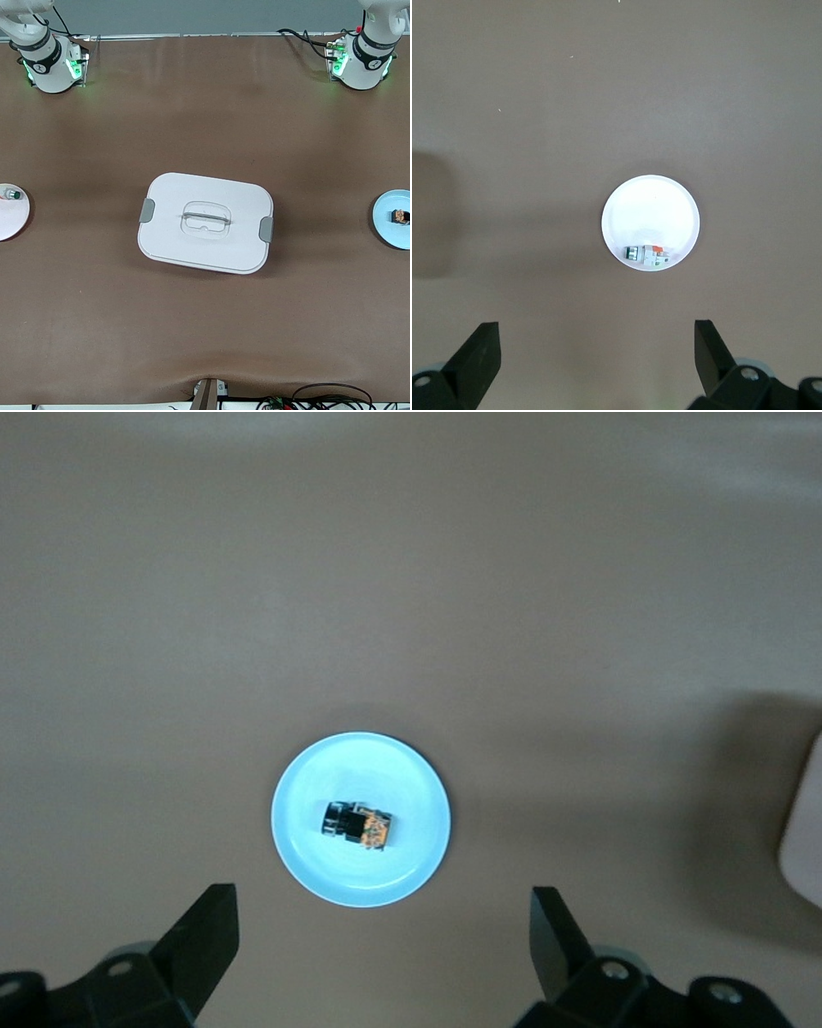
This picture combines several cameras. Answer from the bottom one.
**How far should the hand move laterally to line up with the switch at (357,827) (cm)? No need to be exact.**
The side offset from the fingertips to the switch at (357,827) works out to 5 cm to the left.

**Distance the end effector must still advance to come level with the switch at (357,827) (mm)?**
The axial distance from the jaws to the switch at (357,827) is 335 mm.

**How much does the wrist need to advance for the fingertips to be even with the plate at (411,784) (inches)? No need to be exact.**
In the pointing direction, the distance still to close between the jaws and the plate at (411,784) is 14 in.

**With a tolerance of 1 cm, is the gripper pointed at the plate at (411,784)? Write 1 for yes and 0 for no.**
0

